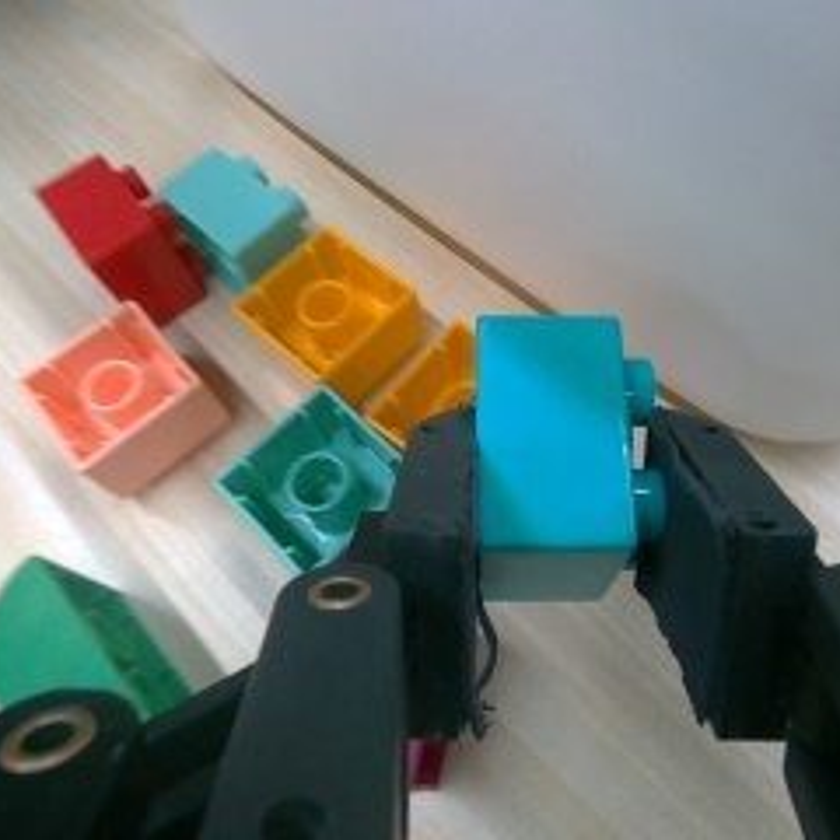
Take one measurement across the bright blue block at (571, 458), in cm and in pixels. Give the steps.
Real size ≈ 1.9 cm
Endpoints: (481, 458), (631, 458)
Size in pixels = 631 − 481 = 150 px
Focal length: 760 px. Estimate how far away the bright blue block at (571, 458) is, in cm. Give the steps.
Depth = focal length × real size ÷ size in pixels = 760 × 1.9 ÷ 150 = 9.6 cm
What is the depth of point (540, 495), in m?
0.09
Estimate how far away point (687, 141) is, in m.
0.11
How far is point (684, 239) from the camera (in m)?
0.13
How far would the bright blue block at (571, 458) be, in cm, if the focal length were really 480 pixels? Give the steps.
Depth = focal length × real size ÷ size in pixels = 480 × 1.9 ÷ 150 = 6.1 cm
